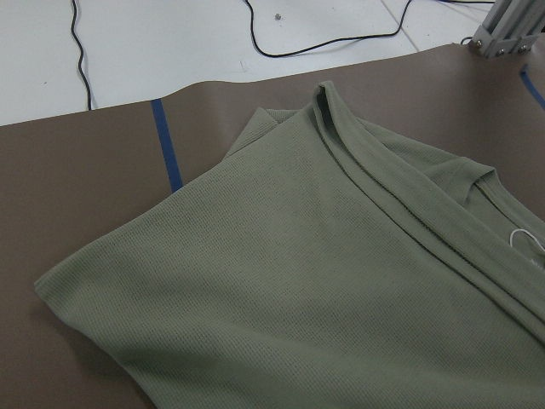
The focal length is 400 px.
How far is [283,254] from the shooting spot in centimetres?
31.5

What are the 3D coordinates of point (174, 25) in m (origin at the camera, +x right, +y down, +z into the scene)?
(-0.150, -0.275, 0.601)

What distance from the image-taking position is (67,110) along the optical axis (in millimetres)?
502

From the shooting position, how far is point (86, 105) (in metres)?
0.51

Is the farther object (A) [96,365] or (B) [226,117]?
(B) [226,117]

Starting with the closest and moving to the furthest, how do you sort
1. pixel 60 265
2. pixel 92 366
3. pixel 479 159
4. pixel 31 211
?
pixel 92 366 → pixel 60 265 → pixel 31 211 → pixel 479 159

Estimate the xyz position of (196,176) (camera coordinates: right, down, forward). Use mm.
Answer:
(-67, -26, 348)

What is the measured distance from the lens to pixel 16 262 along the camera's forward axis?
298 mm

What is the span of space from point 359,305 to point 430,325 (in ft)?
0.18

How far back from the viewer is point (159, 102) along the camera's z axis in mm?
386

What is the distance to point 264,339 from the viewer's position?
28.1 centimetres

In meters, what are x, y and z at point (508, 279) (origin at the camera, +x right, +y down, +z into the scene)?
(0.188, 0.057, 0.314)

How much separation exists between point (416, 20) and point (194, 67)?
37.8cm

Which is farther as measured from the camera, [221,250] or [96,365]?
[221,250]

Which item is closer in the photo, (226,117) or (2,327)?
(2,327)

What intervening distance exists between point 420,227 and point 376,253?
4.8 centimetres

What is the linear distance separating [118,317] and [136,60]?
15.99 inches

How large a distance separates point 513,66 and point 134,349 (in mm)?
487

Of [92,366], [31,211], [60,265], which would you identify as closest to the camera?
[92,366]

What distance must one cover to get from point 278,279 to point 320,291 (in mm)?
34

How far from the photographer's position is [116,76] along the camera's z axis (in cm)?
53.9

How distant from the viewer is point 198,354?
10.78 inches

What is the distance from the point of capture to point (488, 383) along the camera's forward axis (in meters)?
0.28
